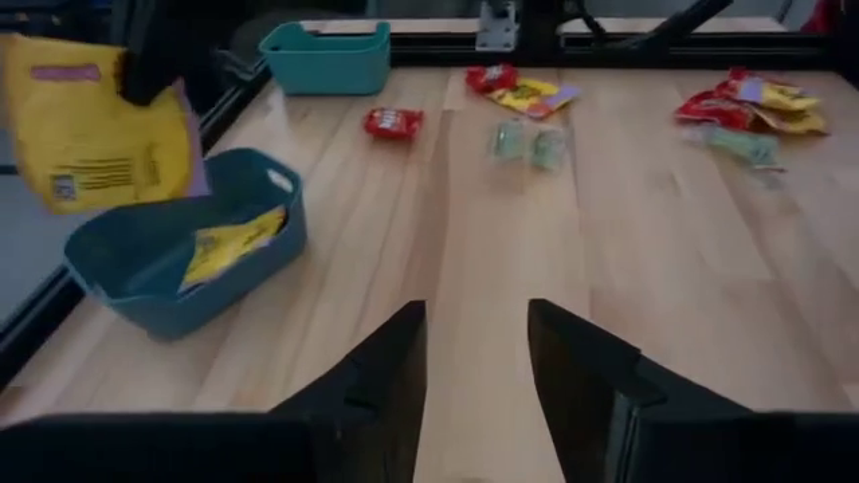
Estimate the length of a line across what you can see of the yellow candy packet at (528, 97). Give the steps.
Physical span ≈ 8.5 cm
Edge pixels: (493, 92), (565, 104)
Apparent span = √((565 − 493)² + (104 − 92)²) = 73 px
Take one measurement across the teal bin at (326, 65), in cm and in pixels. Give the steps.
Physical span ≈ 14.8 cm
Edge pixels: (266, 59), (388, 58)
Apparent span = √((388 − 266)² + (59 − 58)²) = 122 px
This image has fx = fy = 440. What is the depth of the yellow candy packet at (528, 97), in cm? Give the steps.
Depth = focal length × physical span / apparent span = 440 × 8.5 / 73 = 51.2 cm
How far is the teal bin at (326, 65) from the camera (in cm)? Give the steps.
Depth = focal length × physical span / apparent span = 440 × 14.8 / 122 = 53.4 cm
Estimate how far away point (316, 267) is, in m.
0.35
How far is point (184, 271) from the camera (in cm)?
34.7
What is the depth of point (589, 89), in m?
0.53
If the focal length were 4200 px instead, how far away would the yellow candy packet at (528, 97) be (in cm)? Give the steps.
Depth = focal length × physical span / apparent span = 4200 × 8.5 / 73 = 489.0 cm
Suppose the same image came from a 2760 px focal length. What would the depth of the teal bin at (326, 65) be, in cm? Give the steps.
Depth = focal length × physical span / apparent span = 2760 × 14.8 / 122 = 334.8 cm
